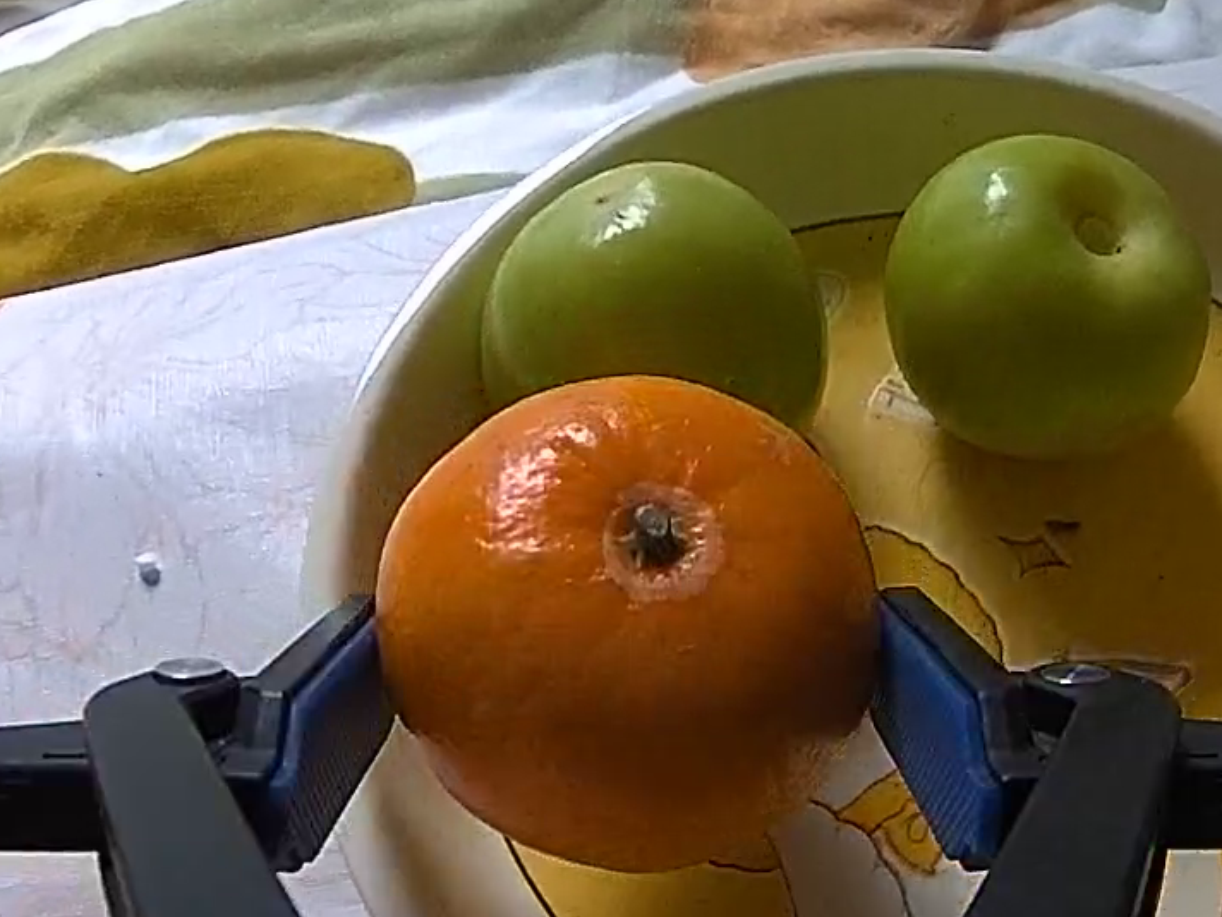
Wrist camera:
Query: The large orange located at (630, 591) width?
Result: About 0.052 m
